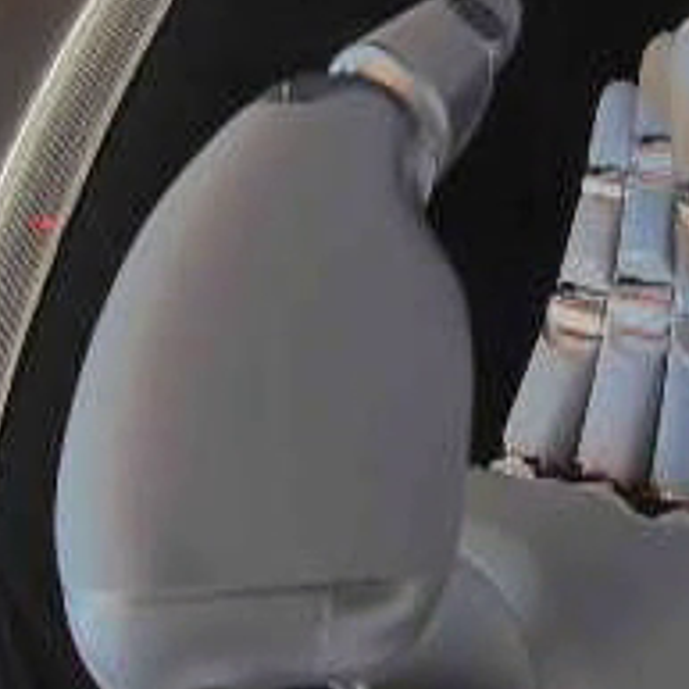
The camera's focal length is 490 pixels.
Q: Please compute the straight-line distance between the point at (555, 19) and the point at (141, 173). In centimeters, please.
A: Around 120.1 cm.
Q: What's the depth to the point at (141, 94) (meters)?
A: Around 1.544 m.
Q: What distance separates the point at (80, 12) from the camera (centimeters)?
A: Around 148.1 cm.
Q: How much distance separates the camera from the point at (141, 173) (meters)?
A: Around 1.400 m.
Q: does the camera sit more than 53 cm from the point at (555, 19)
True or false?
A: True.
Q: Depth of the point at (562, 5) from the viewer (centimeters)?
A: Around 75.0 cm.
